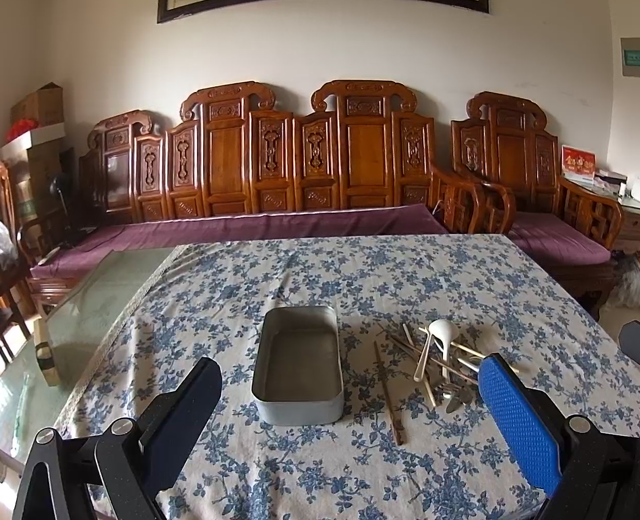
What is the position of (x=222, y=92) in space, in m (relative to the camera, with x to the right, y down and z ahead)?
(-0.512, -0.847, 1.409)

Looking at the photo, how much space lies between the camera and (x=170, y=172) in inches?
60.36

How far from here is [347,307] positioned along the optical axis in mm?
628

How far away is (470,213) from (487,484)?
1006mm

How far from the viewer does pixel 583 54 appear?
1.16 metres

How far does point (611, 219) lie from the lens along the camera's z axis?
3.380 ft

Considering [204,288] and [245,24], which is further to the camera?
[245,24]

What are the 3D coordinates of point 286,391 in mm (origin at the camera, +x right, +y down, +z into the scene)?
(-52, 195, 444)

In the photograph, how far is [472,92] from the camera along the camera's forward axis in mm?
1380

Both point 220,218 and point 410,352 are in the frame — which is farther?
point 220,218

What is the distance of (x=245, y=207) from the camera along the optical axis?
5.119 ft

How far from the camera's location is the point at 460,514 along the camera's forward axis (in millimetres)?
244

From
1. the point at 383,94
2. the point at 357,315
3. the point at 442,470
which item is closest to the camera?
the point at 442,470

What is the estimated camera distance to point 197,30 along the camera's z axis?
4.219ft

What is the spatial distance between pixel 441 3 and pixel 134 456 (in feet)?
6.28

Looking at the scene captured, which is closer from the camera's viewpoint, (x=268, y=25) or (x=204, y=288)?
(x=204, y=288)

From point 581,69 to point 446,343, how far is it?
6.830 feet

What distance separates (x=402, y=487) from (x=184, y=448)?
0.32m

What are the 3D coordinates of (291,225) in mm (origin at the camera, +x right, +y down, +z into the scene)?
(-125, -150, 1366)

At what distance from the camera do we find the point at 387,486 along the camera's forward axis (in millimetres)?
295

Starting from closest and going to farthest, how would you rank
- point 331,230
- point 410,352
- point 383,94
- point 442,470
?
point 442,470, point 410,352, point 331,230, point 383,94

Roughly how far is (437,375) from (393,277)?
30.7 cm

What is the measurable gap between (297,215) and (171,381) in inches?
43.14
